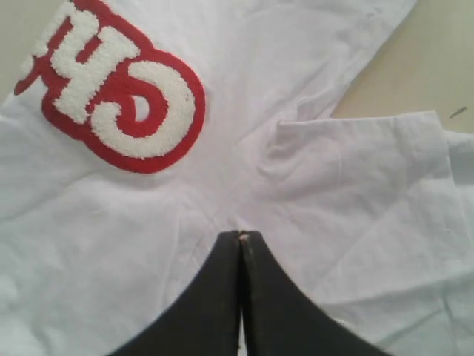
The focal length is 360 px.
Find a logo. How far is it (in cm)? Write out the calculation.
Pixel: (118, 96)
Opposite edges: (78, 140), (152, 43)
Size in the image = sqrt((152 - 78)**2 + (140 - 43)**2) = 122 px
Physical size ~ 9.4 cm
Depth = focal length * physical size / size in the image = 360 * 9.4 / 122 = 27.7 cm
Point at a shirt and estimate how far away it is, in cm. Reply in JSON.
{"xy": [355, 193], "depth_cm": 25.4}
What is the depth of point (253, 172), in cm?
26.3
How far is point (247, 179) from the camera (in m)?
0.26
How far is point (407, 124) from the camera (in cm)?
25.4
